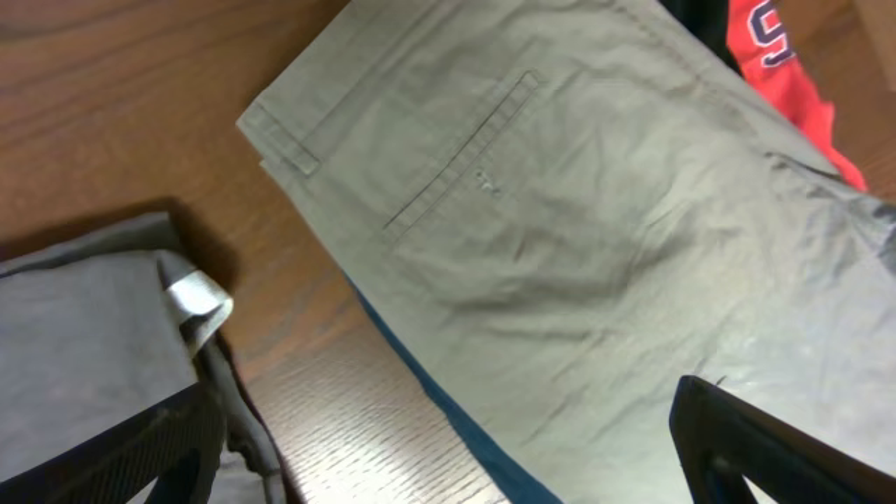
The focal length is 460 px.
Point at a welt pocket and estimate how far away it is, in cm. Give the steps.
Position in the image: (493, 125)
Edge pixels: (388, 238), (535, 78)
Size in the image = sqrt((535 - 388)^2 + (238 - 78)^2) = 217 px
Real size ≈ 13.4 cm
Depth = focal length * real size / size in the image = 460 * 13.4 / 217 = 28.4 cm
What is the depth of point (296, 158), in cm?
26.3
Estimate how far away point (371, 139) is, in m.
0.271
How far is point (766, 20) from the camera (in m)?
0.336
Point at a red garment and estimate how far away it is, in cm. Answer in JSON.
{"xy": [773, 70], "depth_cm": 33.8}
